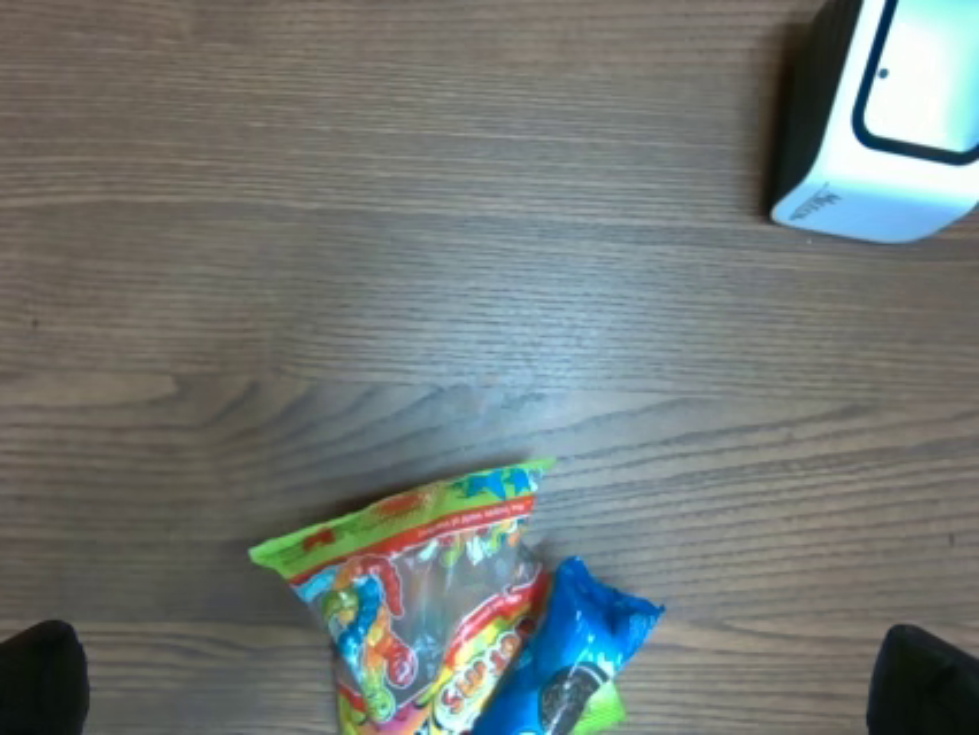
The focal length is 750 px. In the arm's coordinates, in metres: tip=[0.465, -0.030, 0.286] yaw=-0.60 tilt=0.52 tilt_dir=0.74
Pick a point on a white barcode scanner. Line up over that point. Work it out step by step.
White barcode scanner: at (915, 63)
Where the gripper would land: (395, 500)
Gap right in the picture ≈ 0.234 m
Gap up in the picture ≈ 0.203 m
Picture right, in the arm's axes = (cos(yaw), sin(yaw)) = (cos(-0.60), sin(-0.60)) = (0.825, -0.565)
Picture up, in the arm's axes = (-sin(yaw), cos(yaw)) = (0.565, 0.825)
Move = gap right × picture right + gap up × picture up = 0.234 × (0.825, -0.565) + 0.203 × (0.565, 0.825) = (0.308, 0.035) m
New position = tip + move = (0.465, -0.030) + (0.308, 0.035) = (0.773, 0.005) m
Length of the move = √(0.308² + 0.035²) = 0.310 m
Lined up already (within 0.02 m)? 0.310 ≥ 0.02, so no
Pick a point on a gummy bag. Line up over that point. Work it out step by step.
Gummy bag: at (421, 582)
Where the gripper would land: (395, 500)
Gap right in the picture ≈ 0.012 m
Gap up in the picture ≈ -0.035 m
Picture right, in the arm's axes = (cos(yaw), sin(yaw)) = (cos(-0.60), sin(-0.60)) = (0.825, -0.565)
Picture up, in the arm's axes = (-sin(yaw), cos(yaw)) = (0.565, 0.825)
Move = gap right × picture right + gap up × picture up = 0.012 × (0.825, -0.565) + (-0.035) × (0.565, 0.825) = (-0.010, -0.036) m
New position = tip + move = (0.465, -0.030) + (-0.010, -0.036) = (0.455, -0.066) m
Length of the move = √((-0.010)² + (-0.036)²) = 0.037 m
Lined up already (within 0.02 m)? 0.037 ≥ 0.02, so no
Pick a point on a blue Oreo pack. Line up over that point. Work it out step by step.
Blue Oreo pack: at (584, 644)
Where the gripper would land: (395, 500)
Gap right in the picture ≈ 0.085 m
Gap up in the picture ≈ -0.064 m
Picture right, in the arm's axes = (cos(yaw), sin(yaw)) = (cos(-0.60), sin(-0.60)) = (0.825, -0.565)
Picture up, in the arm's axes = (-sin(yaw), cos(yaw)) = (0.565, 0.825)
Move = gap right × picture right + gap up × picture up = 0.085 × (0.825, -0.565) + (-0.064) × (0.565, 0.825) = (0.034, -0.101) m
New position = tip + move = (0.465, -0.030) + (0.034, -0.101) = (0.499, -0.131) m
Length of the move = √(0.034² + (-0.101)²) = 0.107 m
Lined up already (within 0.02 m)? 0.107 ≥ 0.02, so no
